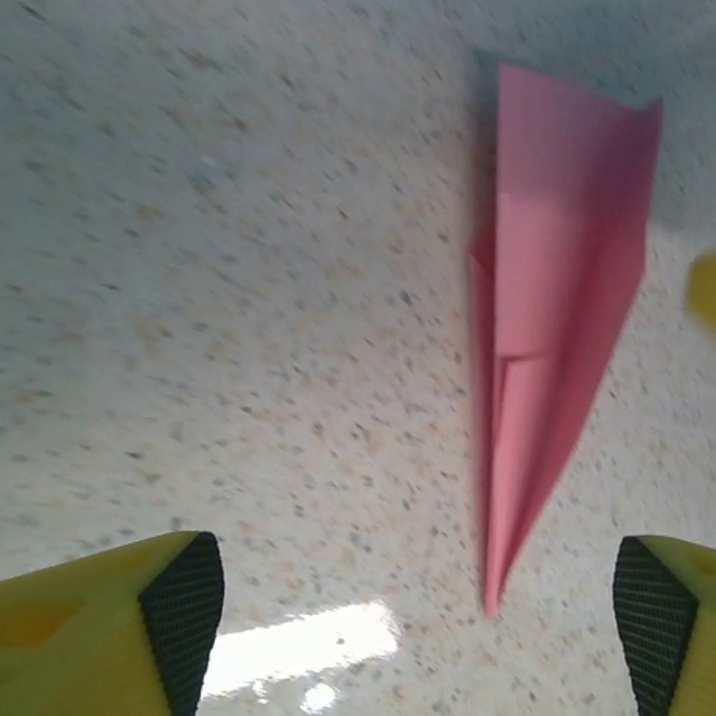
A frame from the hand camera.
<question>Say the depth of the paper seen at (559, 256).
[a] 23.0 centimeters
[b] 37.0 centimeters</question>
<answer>[a] 23.0 centimeters</answer>
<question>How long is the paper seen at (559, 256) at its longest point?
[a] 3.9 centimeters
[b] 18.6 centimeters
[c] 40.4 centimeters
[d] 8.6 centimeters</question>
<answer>[b] 18.6 centimeters</answer>
